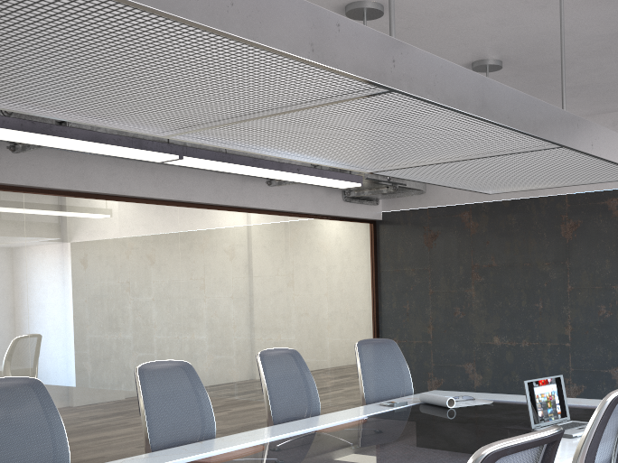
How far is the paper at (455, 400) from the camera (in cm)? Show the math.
Edges: (418, 396), (492, 403)
Real span: about 51.2 cm
Span in pixels = sqrt((492 - 418)^2 + (403 - 396)^2) = 74 px
Focal length: about 800 px
Distance from the camera = focal length * real span / span in pixels = 800 * 51.2 / 74 = 553.5 cm
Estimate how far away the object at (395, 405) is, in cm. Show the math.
Edges: (380, 404), (407, 404)
Real span: about 18.6 cm
Span in pixels = 407 - 380 = 27 px
Distance from the camera = focal length * real span / span in pixels = 800 * 18.6 / 27 = 551.1 cm
